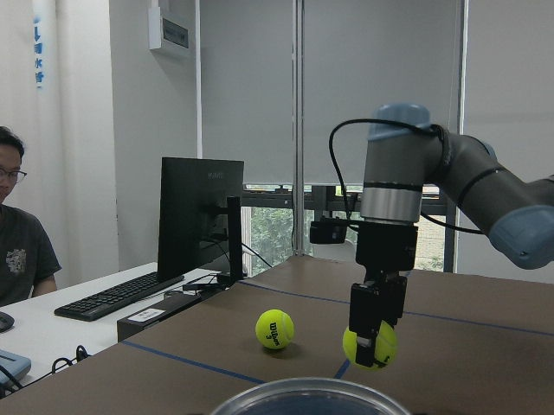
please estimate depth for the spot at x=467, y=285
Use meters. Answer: 1.087 meters
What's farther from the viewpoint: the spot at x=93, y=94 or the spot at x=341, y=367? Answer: The spot at x=93, y=94
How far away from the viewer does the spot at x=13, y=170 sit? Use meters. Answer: 1.396 meters
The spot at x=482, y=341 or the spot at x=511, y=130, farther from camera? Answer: The spot at x=511, y=130
